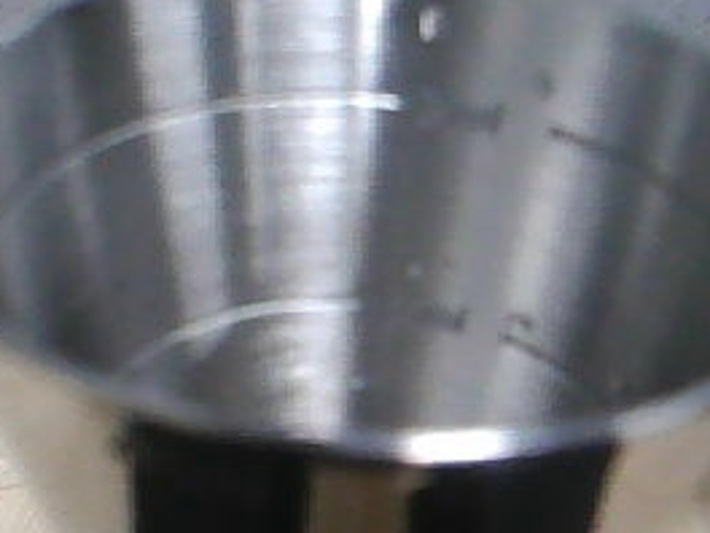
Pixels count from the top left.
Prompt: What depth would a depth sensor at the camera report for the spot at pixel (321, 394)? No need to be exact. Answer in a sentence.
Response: The depth is 10 centimeters.

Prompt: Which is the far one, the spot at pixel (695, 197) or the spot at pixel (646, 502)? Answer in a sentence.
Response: It's the spot at pixel (695, 197).

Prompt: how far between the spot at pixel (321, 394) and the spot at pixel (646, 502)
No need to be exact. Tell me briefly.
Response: Somewhere around 4 centimeters.

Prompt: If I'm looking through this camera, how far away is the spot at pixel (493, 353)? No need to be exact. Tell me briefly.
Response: 10 centimeters, roughly.

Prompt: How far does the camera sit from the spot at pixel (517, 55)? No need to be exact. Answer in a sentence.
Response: I'd say 10 centimeters.

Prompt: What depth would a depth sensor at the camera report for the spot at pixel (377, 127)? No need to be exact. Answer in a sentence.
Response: Its depth is about 10 centimeters.

